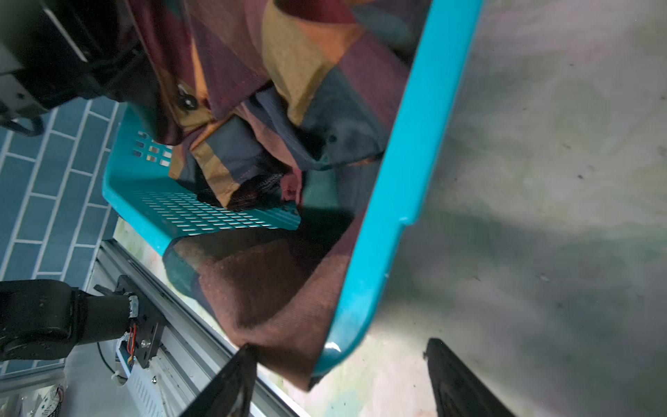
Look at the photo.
What is the distance between the camera and the teal basket near (163, 210)?
[A] 0.435 m
[B] 0.198 m
Answer:
[B] 0.198 m
What is the lateral distance, with direction, from the gripper tips to the teal basket near (163, 210)?
[A] 0.149 m to the left
[B] 0.149 m to the right
Answer:
[A] 0.149 m to the left
Quick one: in the hand's frame, is the teal basket near (163, 210) up or down from the tool line, and how far in meters?
Answer:
0.003 m up.
